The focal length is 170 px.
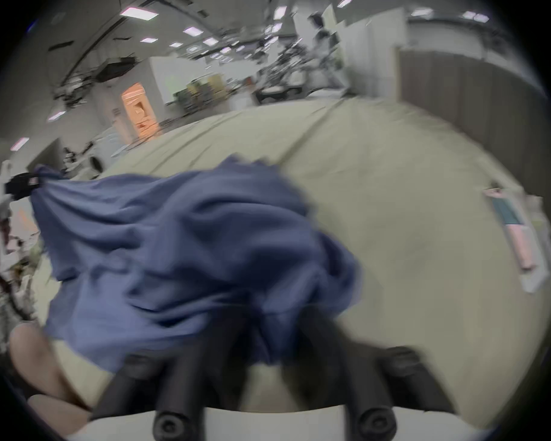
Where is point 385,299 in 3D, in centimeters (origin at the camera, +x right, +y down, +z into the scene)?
(8.6, 6.1, 10.7)

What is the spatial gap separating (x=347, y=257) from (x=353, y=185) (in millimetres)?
135

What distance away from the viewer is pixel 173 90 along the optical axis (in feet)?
16.129

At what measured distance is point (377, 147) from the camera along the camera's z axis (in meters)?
0.292

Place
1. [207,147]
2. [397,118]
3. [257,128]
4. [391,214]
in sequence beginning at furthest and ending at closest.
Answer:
[397,118], [257,128], [207,147], [391,214]

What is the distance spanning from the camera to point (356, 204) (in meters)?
0.181

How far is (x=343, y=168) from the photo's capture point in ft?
0.781

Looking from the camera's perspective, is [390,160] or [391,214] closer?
[391,214]

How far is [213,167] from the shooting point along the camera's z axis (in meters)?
0.287

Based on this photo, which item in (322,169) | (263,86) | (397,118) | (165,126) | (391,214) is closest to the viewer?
(391,214)

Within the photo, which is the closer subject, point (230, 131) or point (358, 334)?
point (358, 334)

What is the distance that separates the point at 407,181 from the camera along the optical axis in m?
0.205

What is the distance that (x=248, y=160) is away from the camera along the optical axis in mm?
284

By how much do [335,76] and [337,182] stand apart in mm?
2547

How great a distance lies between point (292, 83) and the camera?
3820mm

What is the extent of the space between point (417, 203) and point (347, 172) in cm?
10.9

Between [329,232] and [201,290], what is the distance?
12.1 centimetres

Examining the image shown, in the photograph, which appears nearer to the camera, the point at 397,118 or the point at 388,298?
the point at 388,298

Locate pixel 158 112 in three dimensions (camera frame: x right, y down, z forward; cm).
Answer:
(-484.6, -454.1, 510.9)

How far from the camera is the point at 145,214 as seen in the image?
16.8cm

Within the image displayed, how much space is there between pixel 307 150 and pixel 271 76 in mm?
3808

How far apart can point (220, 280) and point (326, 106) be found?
0.840 m

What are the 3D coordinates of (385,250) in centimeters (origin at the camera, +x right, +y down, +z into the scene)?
(10.2, 2.7, 13.6)
